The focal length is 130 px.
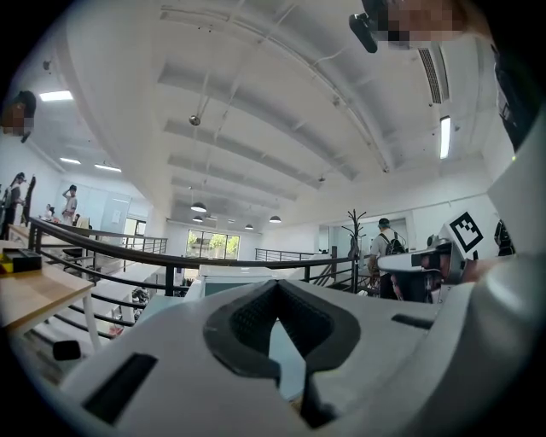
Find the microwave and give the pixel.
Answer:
(235, 273)

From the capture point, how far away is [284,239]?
573.8 centimetres

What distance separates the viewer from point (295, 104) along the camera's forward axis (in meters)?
1.950

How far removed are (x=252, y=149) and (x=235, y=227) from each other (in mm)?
3646

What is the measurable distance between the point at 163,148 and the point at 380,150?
5803 millimetres

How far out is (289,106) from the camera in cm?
199.7

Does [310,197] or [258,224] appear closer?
[310,197]

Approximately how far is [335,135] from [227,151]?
2851 mm

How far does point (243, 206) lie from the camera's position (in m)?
6.227

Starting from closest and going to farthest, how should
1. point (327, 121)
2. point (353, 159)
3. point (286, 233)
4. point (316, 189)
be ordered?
point (327, 121), point (353, 159), point (316, 189), point (286, 233)

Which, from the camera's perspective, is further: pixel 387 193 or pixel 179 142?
pixel 387 193

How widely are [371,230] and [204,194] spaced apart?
6.926 meters

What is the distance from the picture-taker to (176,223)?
4.894m

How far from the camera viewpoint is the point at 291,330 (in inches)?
3.14

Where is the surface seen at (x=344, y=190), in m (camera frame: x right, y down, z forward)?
(2.566, -1.010, 4.440)

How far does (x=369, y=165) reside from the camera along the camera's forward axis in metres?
3.291

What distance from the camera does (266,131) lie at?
2.706 m

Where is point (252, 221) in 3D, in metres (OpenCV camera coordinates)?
(-1.122, 0.179, 6.174)
